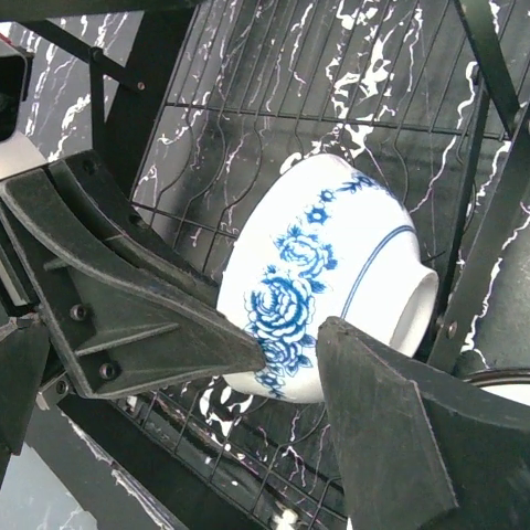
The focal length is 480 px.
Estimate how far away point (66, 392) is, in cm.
21.4
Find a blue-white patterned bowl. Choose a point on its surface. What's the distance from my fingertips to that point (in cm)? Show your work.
Where the fingertips would meet: pixel (178, 326), depth ≈ 14.9 cm
Blue-white patterned bowl: pixel (325, 260), depth ≈ 17.2 cm
Ahead = object depth − fingertip depth = 17.2 − 14.9 = 2.3 cm
Right of the fingertips ≈ 5.1 cm
Down from the fingertips ≈ -2.1 cm
Distance = √(ahead² + right² + down²) = √(2.3² + 5.1² + (-2.1)²) = 6.0 cm
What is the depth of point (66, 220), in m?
0.19
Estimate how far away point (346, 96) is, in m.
0.33
